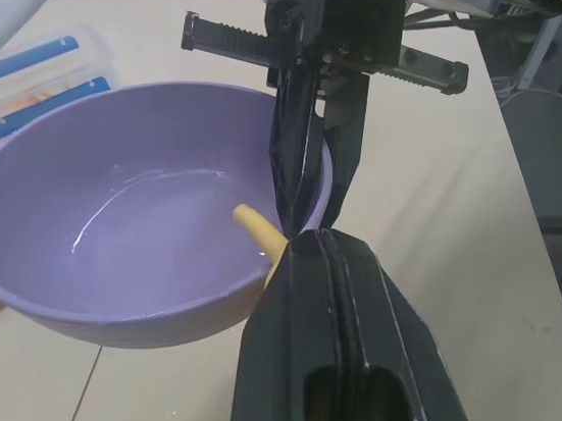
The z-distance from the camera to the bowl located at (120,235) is 19.3 cm.
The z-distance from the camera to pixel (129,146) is 20.3 cm.
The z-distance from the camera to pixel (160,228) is 19.5 cm.
